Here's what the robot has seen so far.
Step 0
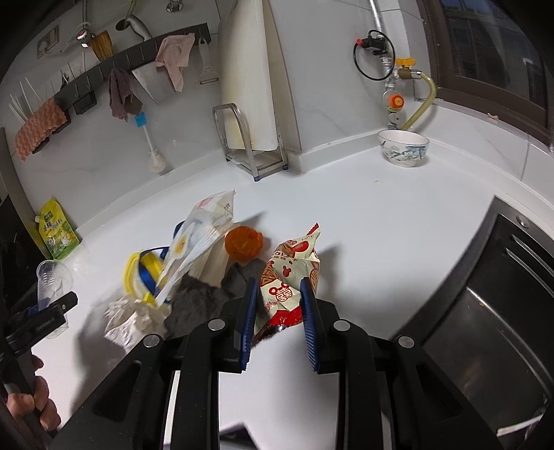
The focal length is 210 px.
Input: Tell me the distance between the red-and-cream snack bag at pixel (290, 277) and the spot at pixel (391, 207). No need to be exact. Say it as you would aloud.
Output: Twenty-three centimetres
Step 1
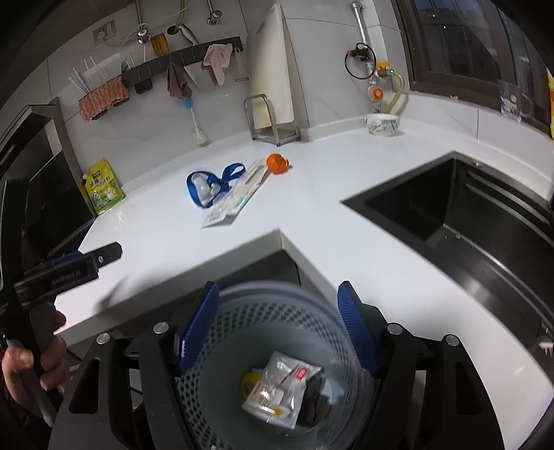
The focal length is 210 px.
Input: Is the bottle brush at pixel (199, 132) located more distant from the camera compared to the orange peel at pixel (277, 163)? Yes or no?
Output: Yes
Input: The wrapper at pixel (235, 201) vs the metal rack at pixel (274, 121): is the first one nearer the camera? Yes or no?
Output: Yes
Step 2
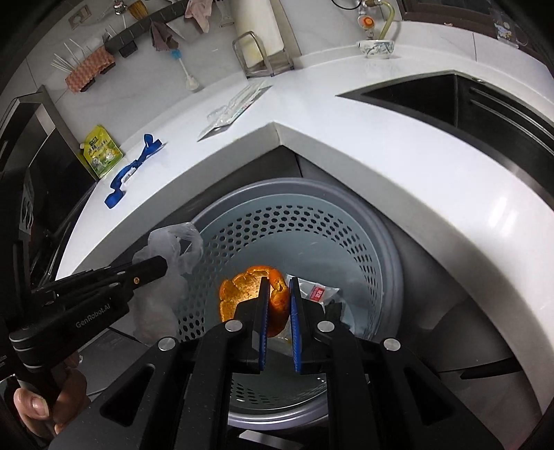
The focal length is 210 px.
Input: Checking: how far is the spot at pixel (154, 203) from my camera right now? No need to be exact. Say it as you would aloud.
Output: Twenty-three centimetres
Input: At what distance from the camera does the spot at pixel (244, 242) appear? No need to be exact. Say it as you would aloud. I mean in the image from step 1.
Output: Twenty-seven centimetres
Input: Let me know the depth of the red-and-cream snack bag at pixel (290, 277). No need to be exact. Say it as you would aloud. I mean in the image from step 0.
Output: Fourteen centimetres
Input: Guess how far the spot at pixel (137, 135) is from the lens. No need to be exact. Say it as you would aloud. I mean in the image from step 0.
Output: Forty-three centimetres
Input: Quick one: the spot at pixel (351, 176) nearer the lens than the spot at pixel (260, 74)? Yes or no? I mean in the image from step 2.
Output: Yes
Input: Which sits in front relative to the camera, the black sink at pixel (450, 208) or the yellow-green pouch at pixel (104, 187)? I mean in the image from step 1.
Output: The black sink
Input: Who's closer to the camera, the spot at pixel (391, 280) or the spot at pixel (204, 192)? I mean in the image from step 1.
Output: The spot at pixel (391, 280)
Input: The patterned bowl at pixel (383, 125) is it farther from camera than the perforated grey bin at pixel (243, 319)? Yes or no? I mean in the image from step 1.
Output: Yes
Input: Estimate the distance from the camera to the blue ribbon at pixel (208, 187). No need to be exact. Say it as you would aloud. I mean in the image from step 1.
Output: Thirty-eight centimetres
